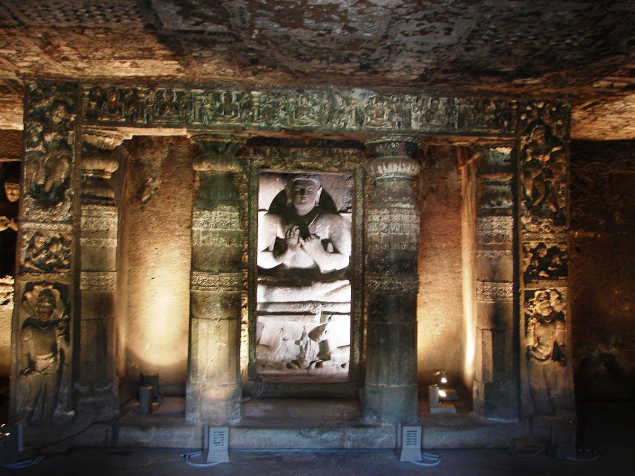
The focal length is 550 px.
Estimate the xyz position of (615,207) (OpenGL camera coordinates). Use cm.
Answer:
(431, 45, -788)

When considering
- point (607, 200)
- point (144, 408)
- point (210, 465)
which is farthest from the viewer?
point (607, 200)

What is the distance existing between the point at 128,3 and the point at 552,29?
10.4ft

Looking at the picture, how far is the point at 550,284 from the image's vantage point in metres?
5.90

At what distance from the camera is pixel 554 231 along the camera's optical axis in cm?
592

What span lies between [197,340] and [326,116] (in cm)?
272

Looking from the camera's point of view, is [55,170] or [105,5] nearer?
[105,5]

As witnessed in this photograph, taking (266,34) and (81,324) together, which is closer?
(266,34)

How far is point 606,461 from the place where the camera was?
5.39 meters

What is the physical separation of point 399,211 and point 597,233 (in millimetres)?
3761

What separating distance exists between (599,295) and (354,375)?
3753 mm

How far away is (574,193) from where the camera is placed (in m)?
7.82

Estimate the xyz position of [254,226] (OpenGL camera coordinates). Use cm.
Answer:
(-81, 15, -701)

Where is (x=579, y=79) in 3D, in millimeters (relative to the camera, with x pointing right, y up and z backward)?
(2556, 1548, -5324)

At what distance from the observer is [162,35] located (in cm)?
441

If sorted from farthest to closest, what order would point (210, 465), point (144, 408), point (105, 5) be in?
1. point (144, 408)
2. point (210, 465)
3. point (105, 5)

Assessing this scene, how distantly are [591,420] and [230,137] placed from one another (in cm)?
551

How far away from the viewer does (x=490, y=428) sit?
5723mm

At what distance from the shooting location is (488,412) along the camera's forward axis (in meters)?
5.91

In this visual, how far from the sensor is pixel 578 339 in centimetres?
771

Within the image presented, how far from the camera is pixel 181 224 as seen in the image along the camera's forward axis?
6.98 m

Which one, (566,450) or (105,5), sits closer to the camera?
(105,5)

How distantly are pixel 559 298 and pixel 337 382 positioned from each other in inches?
112
